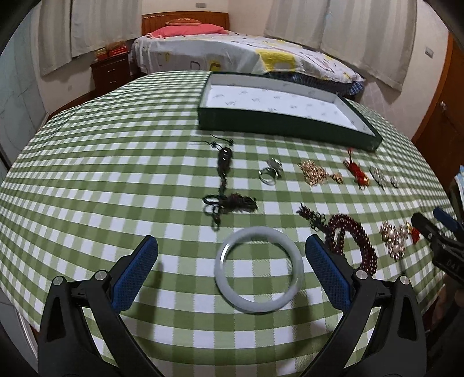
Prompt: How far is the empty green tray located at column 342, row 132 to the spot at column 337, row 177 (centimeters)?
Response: Straight line: 9.0 cm.

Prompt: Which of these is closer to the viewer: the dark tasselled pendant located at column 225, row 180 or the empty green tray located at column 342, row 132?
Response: The closer one is the dark tasselled pendant.

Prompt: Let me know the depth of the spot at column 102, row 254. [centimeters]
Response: It's roughly 11.7 cm from the lens.

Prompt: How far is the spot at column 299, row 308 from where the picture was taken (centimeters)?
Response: About 10.7 cm.

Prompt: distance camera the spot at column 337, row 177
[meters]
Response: It's about 0.199 m away.

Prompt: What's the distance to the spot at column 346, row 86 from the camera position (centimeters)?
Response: That's 102.0 cm.

